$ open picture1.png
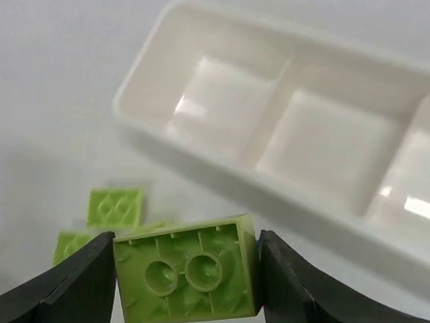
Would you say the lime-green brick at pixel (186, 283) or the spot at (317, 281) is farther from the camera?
The lime-green brick at pixel (186, 283).

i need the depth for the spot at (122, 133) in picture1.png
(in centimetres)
Roughly 35.8 centimeters.

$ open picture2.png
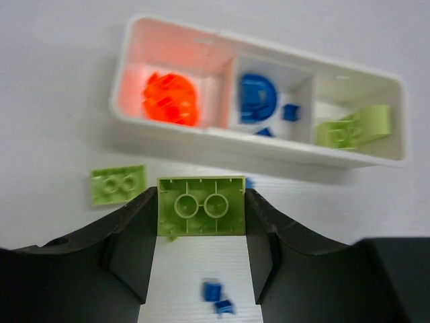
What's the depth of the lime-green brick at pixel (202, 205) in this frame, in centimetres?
Roughly 14.8 centimeters.

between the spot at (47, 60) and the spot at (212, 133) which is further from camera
The spot at (47, 60).

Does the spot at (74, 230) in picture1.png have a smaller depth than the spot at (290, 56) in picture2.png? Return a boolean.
False

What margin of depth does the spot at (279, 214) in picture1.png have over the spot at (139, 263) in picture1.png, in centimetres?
Roughly 15.3 centimeters.

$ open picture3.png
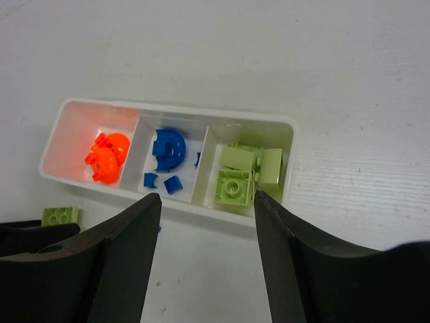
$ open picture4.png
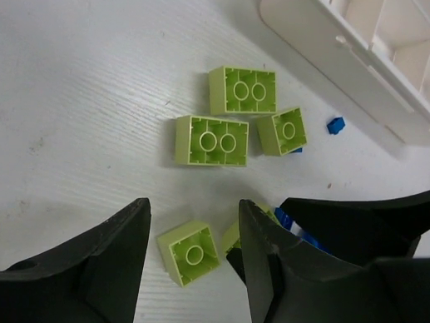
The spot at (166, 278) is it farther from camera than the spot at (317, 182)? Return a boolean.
False

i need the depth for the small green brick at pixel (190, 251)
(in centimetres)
Roughly 21.5 centimeters.

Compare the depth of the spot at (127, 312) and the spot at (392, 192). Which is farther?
The spot at (392, 192).

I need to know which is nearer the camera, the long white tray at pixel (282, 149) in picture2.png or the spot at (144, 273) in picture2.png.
The spot at (144, 273) in picture2.png.

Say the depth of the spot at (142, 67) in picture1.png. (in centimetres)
Roughly 29.9 centimeters.

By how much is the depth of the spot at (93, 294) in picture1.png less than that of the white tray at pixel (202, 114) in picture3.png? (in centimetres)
14.5 centimeters.

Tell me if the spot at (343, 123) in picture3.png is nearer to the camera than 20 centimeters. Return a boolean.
False

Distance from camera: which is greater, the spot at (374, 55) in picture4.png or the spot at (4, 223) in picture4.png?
The spot at (374, 55) in picture4.png.

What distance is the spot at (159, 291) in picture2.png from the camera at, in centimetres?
Roughly 24.0 centimeters.

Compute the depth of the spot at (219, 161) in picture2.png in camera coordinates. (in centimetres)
Roughly 27.5 centimeters.

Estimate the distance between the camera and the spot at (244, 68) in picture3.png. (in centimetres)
Roughly 32.7 centimeters.

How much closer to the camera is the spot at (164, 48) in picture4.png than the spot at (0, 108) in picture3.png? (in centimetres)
21.9 centimeters.

